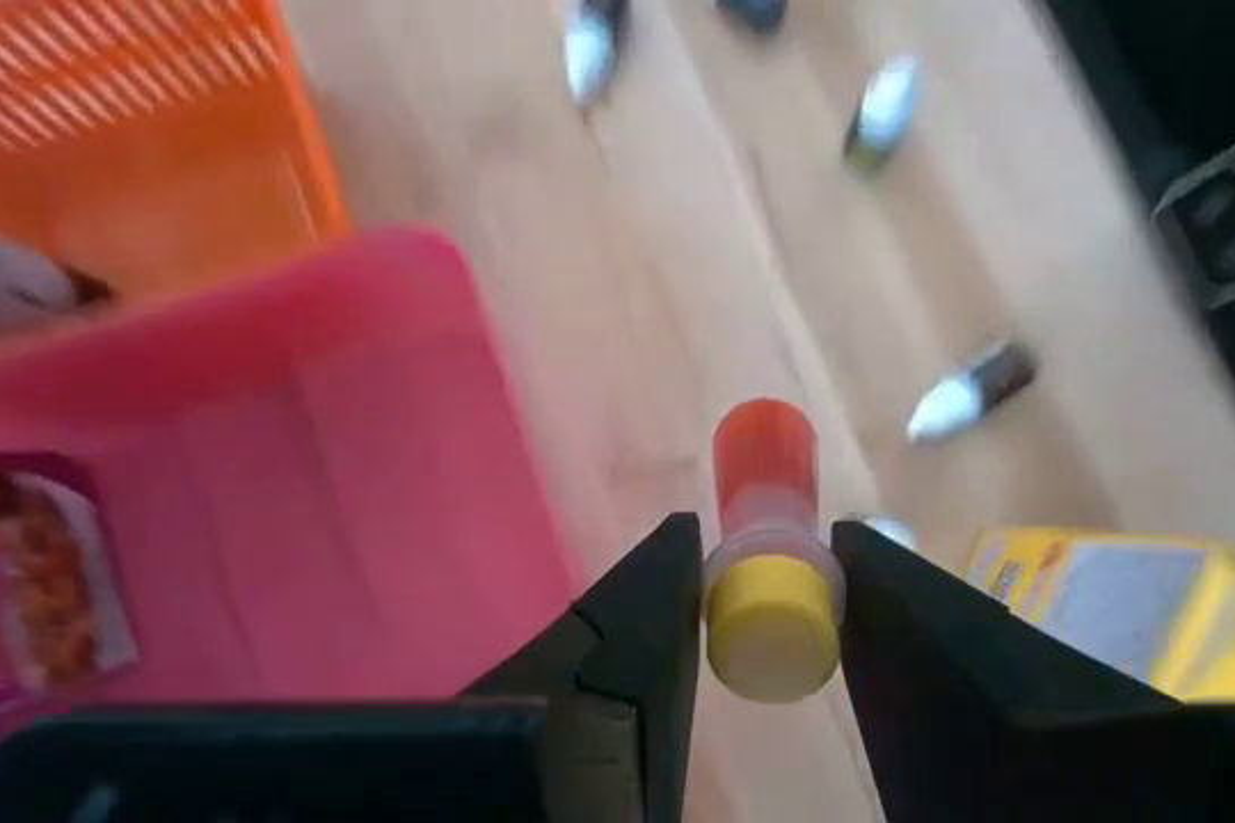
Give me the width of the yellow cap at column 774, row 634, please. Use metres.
0.014m

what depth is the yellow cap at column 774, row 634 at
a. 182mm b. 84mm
b. 84mm

